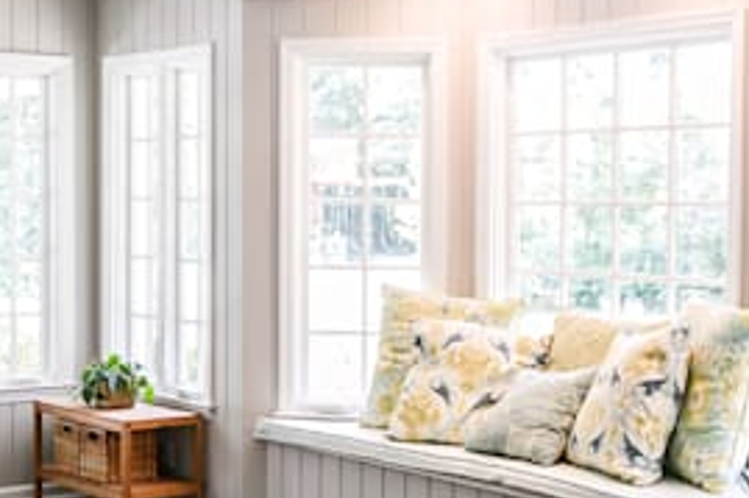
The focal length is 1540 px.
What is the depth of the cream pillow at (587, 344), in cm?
530.9
